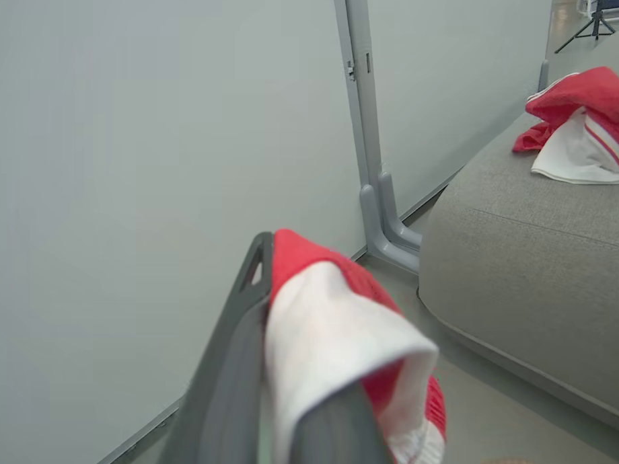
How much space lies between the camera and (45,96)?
0.342 meters

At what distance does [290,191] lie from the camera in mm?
643

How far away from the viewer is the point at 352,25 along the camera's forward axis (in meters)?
0.628

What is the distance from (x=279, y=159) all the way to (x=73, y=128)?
0.332 m

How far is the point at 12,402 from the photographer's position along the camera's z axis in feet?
1.313

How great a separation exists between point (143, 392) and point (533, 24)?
4.863 feet

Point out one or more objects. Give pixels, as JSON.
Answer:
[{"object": "cloth", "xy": [332, 316]}]

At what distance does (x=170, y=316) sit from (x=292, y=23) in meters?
0.533

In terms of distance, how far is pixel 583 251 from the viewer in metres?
0.402

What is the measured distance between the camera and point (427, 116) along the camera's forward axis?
2.852 feet

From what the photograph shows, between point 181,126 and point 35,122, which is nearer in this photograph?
point 35,122

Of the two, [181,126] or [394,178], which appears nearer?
[181,126]

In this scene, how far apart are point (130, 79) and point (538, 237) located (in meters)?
0.556

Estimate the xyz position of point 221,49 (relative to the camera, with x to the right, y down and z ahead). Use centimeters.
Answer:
(-12.8, -26.9, 47.2)

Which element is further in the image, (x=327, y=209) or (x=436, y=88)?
(x=436, y=88)

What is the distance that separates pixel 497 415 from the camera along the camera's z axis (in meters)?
0.565

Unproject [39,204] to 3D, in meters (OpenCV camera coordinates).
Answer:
(-0.341, -0.037, 0.367)

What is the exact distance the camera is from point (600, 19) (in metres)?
1.929
